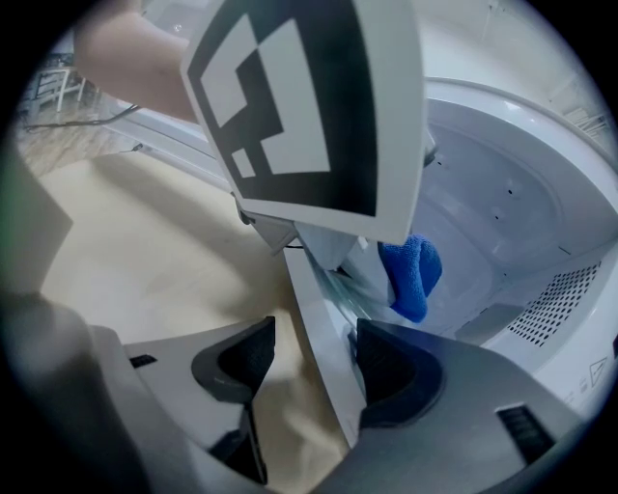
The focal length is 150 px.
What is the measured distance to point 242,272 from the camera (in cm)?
14.2

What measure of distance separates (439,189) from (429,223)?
8.5cm

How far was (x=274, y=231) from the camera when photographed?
0.274 ft

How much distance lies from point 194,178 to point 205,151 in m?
0.043

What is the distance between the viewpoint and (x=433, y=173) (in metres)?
0.200

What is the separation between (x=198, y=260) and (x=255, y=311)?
0.073 m

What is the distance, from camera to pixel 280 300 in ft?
0.484

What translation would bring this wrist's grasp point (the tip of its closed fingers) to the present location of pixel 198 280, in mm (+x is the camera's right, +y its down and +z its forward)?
(-91, -24, 1)

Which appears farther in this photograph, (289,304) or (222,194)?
(222,194)

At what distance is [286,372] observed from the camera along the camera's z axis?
0.096 meters

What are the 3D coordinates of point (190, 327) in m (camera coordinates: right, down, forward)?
(-0.089, 0.060, 0.082)

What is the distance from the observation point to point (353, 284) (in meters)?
0.110

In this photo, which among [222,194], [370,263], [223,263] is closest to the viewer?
[370,263]

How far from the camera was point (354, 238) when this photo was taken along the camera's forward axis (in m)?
0.077

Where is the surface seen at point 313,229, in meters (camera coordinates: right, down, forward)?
(0.001, -0.008, 0.064)

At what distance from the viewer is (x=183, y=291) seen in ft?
0.308

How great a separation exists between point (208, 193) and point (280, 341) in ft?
0.700

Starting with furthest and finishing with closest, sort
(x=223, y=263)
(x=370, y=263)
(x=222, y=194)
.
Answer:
(x=222, y=194) → (x=223, y=263) → (x=370, y=263)

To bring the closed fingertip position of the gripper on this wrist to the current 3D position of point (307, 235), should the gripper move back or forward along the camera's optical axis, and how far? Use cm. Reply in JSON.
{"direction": "back", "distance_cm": 4.1}

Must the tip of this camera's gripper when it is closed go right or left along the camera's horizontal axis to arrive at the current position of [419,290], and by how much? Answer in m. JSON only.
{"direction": "right", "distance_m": 0.104}

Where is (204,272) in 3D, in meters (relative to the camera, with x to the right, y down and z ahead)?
(-0.097, 0.024, 0.116)

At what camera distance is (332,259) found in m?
0.075

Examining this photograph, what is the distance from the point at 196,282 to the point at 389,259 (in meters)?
0.168

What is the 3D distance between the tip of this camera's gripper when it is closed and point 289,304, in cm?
4.7
